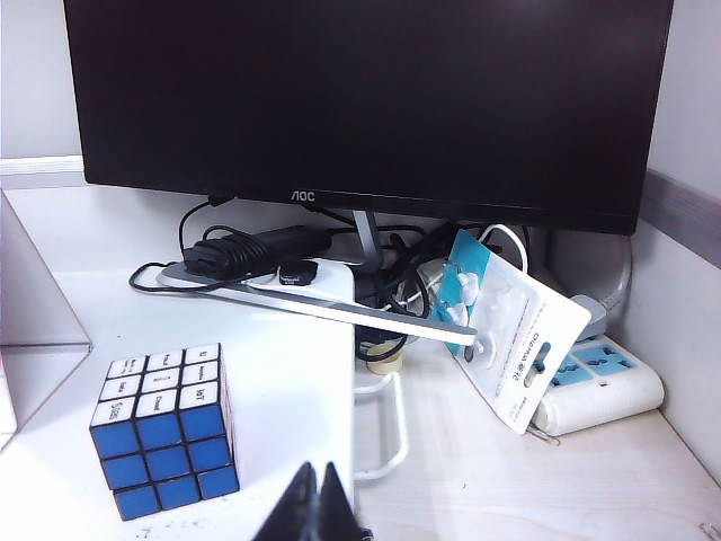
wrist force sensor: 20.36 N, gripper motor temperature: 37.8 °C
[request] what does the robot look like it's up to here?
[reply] it seems to be reaching toward the puzzle cube, maybe to pick it up.
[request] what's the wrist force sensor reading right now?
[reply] 20.36 N
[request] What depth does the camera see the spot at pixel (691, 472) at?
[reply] 334 mm
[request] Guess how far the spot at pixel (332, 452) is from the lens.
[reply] 288 mm
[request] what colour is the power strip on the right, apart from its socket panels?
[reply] the power strip is white.
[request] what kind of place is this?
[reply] a cluttered desk or workstation
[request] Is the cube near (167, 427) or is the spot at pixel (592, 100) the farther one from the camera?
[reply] The spot at pixel (592, 100)
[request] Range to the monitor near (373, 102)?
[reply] 418 mm
